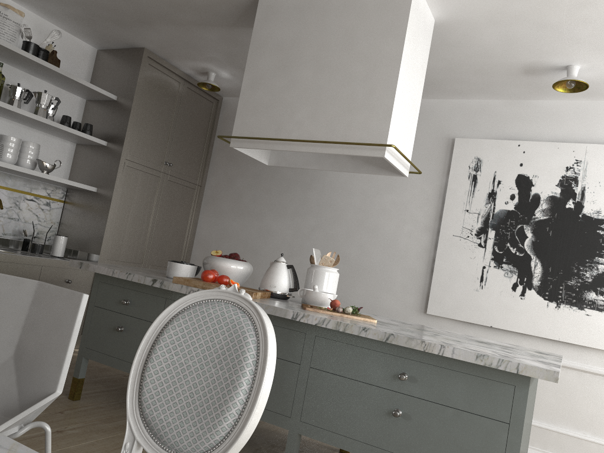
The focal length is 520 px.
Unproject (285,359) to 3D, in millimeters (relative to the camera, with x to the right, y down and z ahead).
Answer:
(-69, 565, 2221)

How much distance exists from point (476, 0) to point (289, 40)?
97 cm

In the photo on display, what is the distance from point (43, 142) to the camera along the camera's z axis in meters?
4.02

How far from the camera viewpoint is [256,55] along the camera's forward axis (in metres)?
2.89

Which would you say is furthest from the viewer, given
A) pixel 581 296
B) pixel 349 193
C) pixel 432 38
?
pixel 349 193

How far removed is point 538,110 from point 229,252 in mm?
2734

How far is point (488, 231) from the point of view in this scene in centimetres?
368

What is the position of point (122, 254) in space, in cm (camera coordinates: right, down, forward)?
(-144, 22, 419)

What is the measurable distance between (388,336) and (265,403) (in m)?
0.97

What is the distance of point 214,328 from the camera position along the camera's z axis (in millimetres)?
1175

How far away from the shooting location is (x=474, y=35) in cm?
297

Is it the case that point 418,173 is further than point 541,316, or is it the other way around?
point 541,316

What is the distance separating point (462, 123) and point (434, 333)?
2127mm

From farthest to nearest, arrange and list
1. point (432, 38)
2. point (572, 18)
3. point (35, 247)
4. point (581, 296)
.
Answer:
point (35, 247), point (581, 296), point (432, 38), point (572, 18)

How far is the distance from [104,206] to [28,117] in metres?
0.82

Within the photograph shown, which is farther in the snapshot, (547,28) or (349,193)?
(349,193)

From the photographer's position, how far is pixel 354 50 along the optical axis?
103 inches

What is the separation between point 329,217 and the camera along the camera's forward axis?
14.1 ft

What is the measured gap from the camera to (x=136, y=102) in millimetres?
4083

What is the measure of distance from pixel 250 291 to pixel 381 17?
4.85ft

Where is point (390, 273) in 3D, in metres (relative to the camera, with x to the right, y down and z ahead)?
(0.68, 0.36, 3.99)

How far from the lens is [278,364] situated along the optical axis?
7.33 ft
